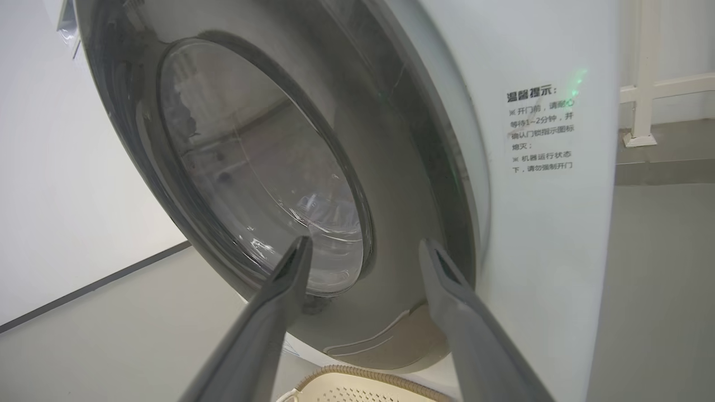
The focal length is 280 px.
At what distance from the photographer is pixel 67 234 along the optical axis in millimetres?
1238

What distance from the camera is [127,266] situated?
1.376 meters

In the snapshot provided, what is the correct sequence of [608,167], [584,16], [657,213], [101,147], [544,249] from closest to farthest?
[584,16]
[608,167]
[544,249]
[657,213]
[101,147]

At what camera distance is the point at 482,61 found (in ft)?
0.412

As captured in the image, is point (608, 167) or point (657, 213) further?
point (657, 213)

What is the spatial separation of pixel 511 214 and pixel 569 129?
5.5cm

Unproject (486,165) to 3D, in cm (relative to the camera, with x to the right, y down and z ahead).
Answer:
(7.1, -2.0, 15.1)

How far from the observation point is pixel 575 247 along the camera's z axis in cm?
14.9

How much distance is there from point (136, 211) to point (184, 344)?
35.69 inches

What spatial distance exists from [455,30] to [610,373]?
524 millimetres

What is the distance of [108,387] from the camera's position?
706mm

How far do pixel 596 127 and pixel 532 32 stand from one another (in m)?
0.051

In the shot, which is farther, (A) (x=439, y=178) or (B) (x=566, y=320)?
(B) (x=566, y=320)

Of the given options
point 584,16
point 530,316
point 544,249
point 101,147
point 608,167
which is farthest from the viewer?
point 101,147

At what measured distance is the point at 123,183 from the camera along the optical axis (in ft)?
4.173

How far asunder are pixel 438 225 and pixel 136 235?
5.601 feet

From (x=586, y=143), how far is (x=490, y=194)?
0.168 feet

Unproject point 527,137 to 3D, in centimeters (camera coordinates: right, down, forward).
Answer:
(8.3, -3.1, 13.3)

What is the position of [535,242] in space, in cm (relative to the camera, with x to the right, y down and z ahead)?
(10.4, 2.5, 15.9)

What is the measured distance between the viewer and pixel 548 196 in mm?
142

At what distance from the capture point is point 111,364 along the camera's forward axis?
79.1 cm

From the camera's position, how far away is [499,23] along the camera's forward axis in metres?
0.115

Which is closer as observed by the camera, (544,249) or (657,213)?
(544,249)
